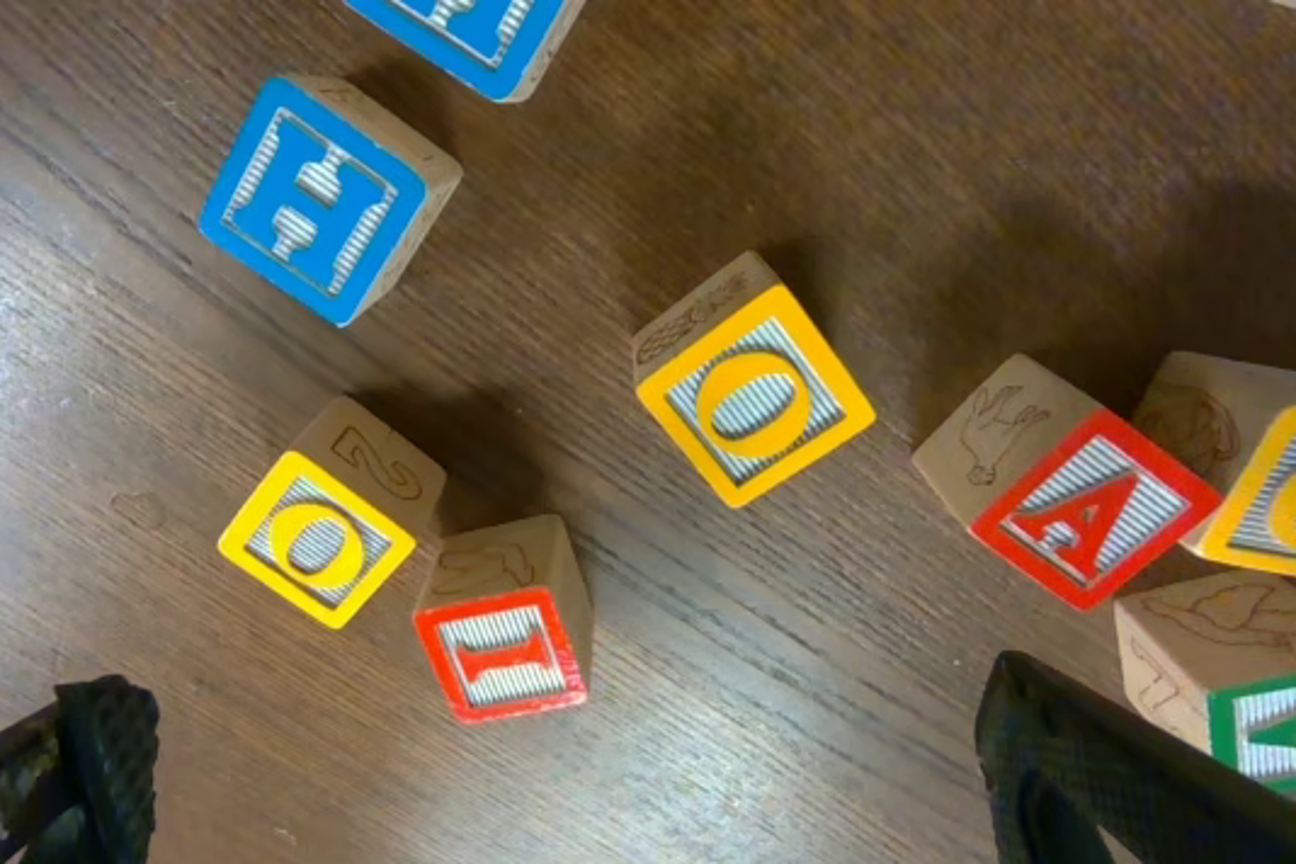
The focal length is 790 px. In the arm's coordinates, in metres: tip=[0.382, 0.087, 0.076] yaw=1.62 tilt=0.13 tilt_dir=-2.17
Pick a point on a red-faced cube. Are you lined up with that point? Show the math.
Red-faced cube: at (506, 615)
Where the gripper would land: (578, 452)
Gap right in the image ≈ -0.012 m
Gap up in the image ≈ -0.023 m
Image right, in the arm's axes = (cos(yaw), sin(yaw)) = (cos(1.62), sin(1.62)) = (-0.049, 0.999)
Image up, in the arm's axes = (-sin(yaw), cos(yaw)) = (-0.999, -0.049)
Move = gap right × image right + gap up × image up = -0.012 × (-0.049, 0.999) + (-0.023) × (-0.999, -0.049) = (0.024, -0.011) m
Goal = tip + move = (0.382, 0.087) + (0.024, -0.011) = (0.406, 0.076) m
Distance to move = √(0.024² + (-0.011)²) = 0.026 m
Lined up (within 0.02 m)? 0.026 ≥ 0.02, so no
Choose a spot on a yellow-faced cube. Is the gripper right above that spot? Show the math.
Yellow-faced cube: at (748, 391)
Where the gripper would land: (578, 452)
Gap right in the image ≈ 0.030 m
Gap up in the image ≈ 0.025 m
Image right, in the arm's axes = (cos(yaw), sin(yaw)) = (cos(1.62), sin(1.62)) = (-0.049, 0.999)
Image up, in the arm's axes = (-sin(yaw), cos(yaw)) = (-0.999, -0.049)
Move = gap right × image right + gap up × image up = 0.030 × (-0.049, 0.999) + 0.025 × (-0.999, -0.049) = (-0.026, 0.029) m
Goal = tip + move = (0.382, 0.087) + (-0.026, 0.029) = (0.356, 0.116) m
Distance to move = √((-0.026)² + 0.029²) = 0.039 m
Lined up (within 0.02 m)? 0.039 ≥ 0.02, so no
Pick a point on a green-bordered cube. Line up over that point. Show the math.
Green-bordered cube: at (1260, 712)
Where the gripper would land: (578, 452)
Gap right in the image ≈ 0.131 m
Gap up in the image ≈ -0.035 m
Image right, in the arm's axes = (cos(yaw), sin(yaw)) = (cos(1.62), sin(1.62)) = (-0.049, 0.999)
Image up, in the arm's axes = (-sin(yaw), cos(yaw)) = (-0.999, -0.049)
Move = gap right × image right + gap up × image up = 0.131 × (-0.049, 0.999) + (-0.035) × (-0.999, -0.049) = (0.029, 0.133) m
Goal = tip + move = (0.382, 0.087) + (0.029, 0.133) = (0.411, 0.220) m
Distance to move = √(0.029² + 0.133²) = 0.136 m
Lined up before moving (within 0.02 m)? 0.136 ≥ 0.02, so no
